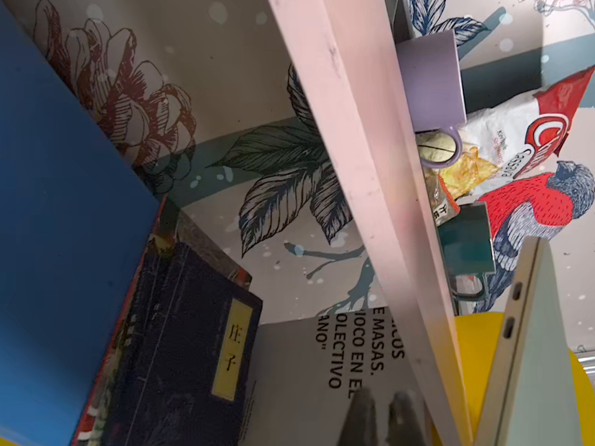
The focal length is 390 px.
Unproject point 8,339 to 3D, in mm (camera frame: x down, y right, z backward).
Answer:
(66, -174, -302)

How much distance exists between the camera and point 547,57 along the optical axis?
0.44 metres

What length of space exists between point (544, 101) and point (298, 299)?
614 millimetres

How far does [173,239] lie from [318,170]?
0.27 m

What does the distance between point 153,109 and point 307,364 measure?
0.38 meters

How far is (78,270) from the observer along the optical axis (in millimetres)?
350

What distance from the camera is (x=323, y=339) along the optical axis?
51.6cm

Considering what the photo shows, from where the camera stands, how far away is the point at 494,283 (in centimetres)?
71.0

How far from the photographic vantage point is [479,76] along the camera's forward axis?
47.5 cm

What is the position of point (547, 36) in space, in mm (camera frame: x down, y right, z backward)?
(-217, 307, -422)

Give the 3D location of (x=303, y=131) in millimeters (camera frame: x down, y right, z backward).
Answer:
(-127, 11, -590)

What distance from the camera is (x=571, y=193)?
1.820 feet

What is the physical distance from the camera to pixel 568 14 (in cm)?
40.1

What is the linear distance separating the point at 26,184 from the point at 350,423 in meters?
0.31

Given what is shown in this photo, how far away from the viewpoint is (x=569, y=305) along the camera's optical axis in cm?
70.4

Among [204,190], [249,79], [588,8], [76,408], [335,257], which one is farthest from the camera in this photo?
[335,257]

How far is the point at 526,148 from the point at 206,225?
533 millimetres

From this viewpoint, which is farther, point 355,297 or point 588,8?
point 355,297

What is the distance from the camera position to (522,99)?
14.58 inches

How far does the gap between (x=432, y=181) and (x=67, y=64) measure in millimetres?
477

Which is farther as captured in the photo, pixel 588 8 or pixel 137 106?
pixel 137 106

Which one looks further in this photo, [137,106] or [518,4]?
[137,106]

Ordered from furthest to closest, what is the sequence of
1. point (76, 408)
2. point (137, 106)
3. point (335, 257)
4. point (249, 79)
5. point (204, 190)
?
point (335, 257)
point (204, 190)
point (137, 106)
point (249, 79)
point (76, 408)
